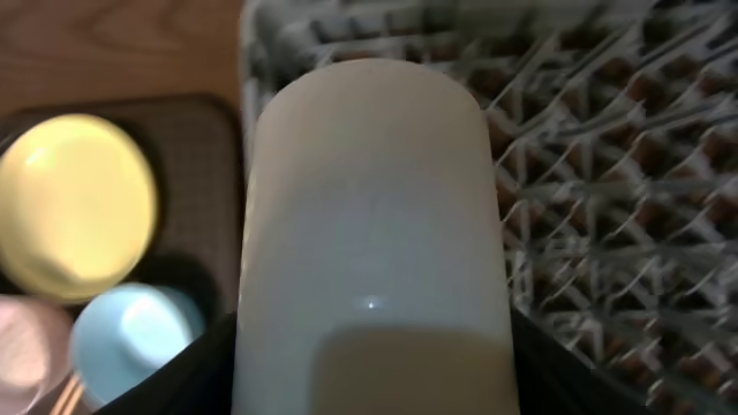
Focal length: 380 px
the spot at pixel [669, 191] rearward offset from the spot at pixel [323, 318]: 0.244 metres.
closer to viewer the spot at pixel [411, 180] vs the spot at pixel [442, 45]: The spot at pixel [411, 180].
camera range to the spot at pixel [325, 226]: 0.071 metres.
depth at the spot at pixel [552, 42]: 0.324 metres.
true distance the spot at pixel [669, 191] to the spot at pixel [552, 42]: 0.160 metres.
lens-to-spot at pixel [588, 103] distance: 0.320 metres.
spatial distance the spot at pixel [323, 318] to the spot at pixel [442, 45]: 0.329 metres.
